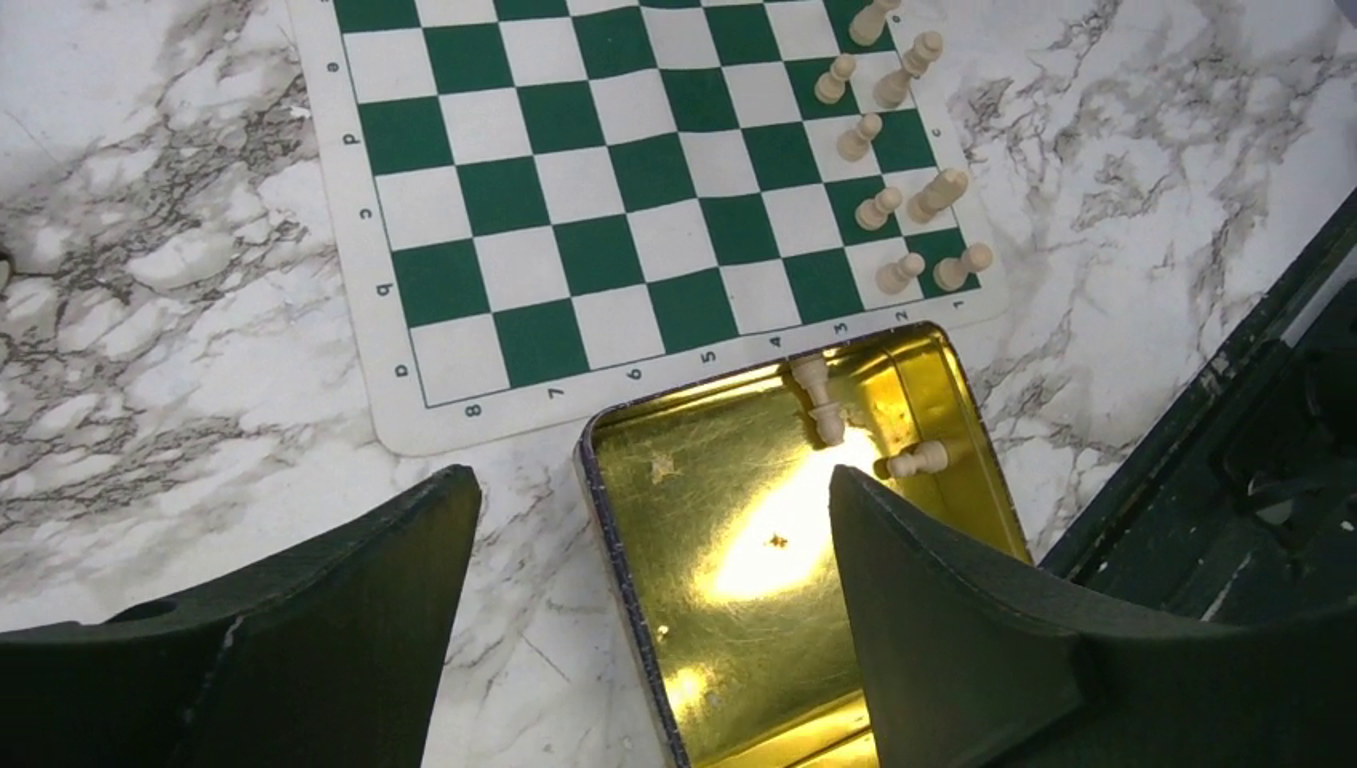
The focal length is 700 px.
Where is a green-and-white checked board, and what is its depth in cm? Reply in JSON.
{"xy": [596, 192], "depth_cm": 33.9}
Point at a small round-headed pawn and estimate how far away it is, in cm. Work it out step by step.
Position in the image: (879, 207)
Edge pixels: (861, 225), (897, 189)
Span in the image = sqrt((897 - 861)^2 + (225 - 189)^2) = 51 px
Actual span ≈ 2.6 cm
Depth = focal length * actual span / span in the image = 700 * 2.6 / 51 = 35.7 cm
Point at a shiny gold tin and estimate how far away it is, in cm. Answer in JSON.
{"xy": [709, 463], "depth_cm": 32.3}
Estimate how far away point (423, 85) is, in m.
0.330
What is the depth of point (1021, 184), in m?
0.406
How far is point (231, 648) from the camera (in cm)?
6.6
